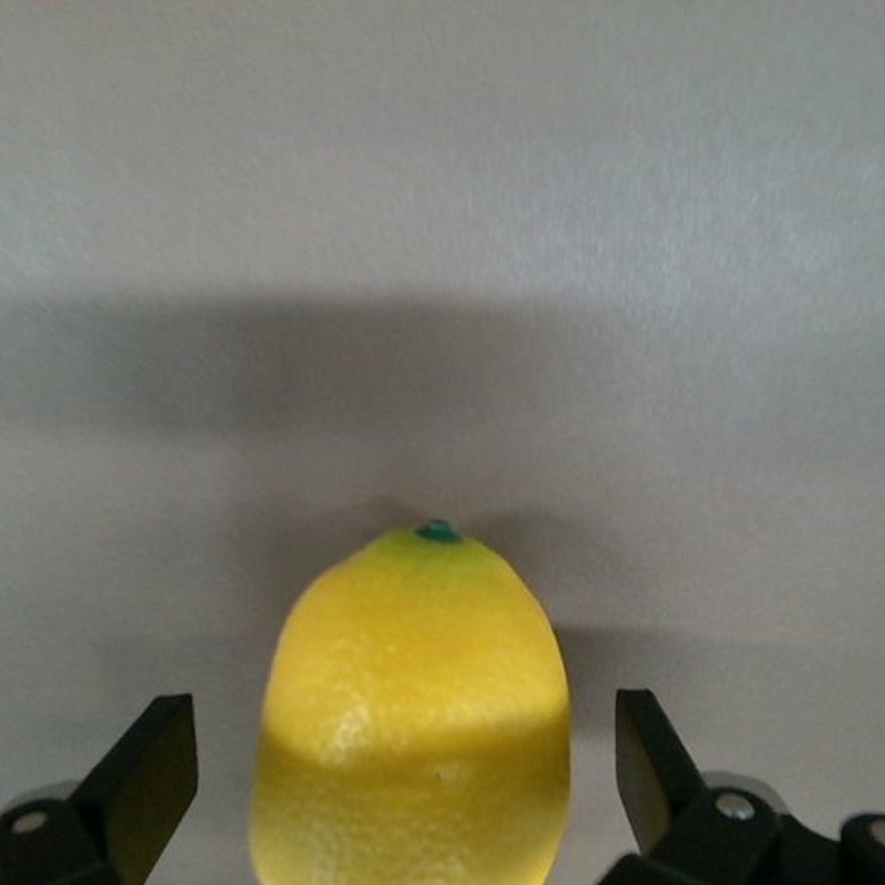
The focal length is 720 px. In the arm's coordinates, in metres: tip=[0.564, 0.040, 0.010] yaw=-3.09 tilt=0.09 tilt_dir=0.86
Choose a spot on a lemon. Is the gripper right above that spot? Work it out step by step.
Lemon: pixel (413, 760)
Going straight down, the gripper lands at: (405, 705)
Offset right in the image ≈ 0.007 m
Offset up in the image ≈ 0.016 m (as if seen from straight overhead; perspective puts the point's pixel below the landing spot)
Image right, in the arm's axes = (cos(yaw), sin(yaw)) = (cos(-3.09), sin(-3.09)) = (-0.999, -0.052)
Image up, in the arm's axes = (-sin(yaw), cos(yaw)) = (0.052, -0.999)
Move = offset right · image right + offset up · image up = 0.007 · (-0.999, -0.052) + 0.016 · (0.052, -0.999) = (-0.006, -0.016) m
Goal = tip + move = (0.564, 0.040) + (-0.006, -0.016) = (0.558, 0.024) m
Distance to move = √((-0.006)² + (-0.016)²) = 0.017 m
Lined up (within 0.02 m)? 0.017 < 0.02, so yes
